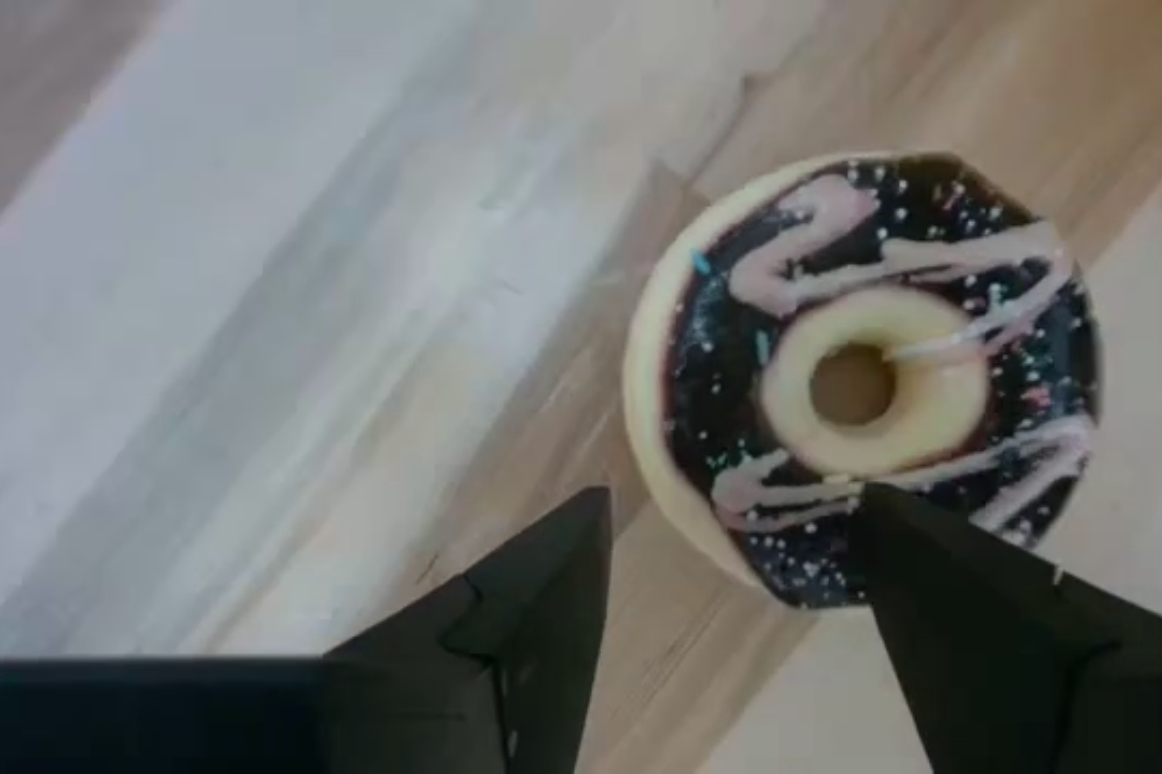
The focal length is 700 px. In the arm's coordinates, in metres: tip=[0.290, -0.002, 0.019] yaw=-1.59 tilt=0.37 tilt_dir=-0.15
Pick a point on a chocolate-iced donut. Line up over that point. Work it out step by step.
Chocolate-iced donut: pixel (859, 398)
Spot straight below the gripper: (744, 514)
Gap right in the image ~ 0.021 m
Gap up in the image ~ 0.018 m
Image right, in the arm's axes = (cos(yaw), sin(yaw)) = (cos(-1.59), sin(-1.59)) = (-0.019, -1.000)
Image up, in the arm's axes = (-sin(yaw), cos(yaw)) = (1.000, -0.019)
Move = gap right * image right + gap up * image up = 0.021 * (-0.019, -1.000) + 0.018 * (1.000, -0.019) = (0.018, -0.021) m
Target = tip + move = (0.290, -0.002) + (0.018, -0.021) = (0.308, -0.023) m
Length of the move = sqrt(0.018**2 + (-0.021)**2) = 0.028 m
Lined up to begin with (within 0.02 m)? 0.028 >= 0.02, so no
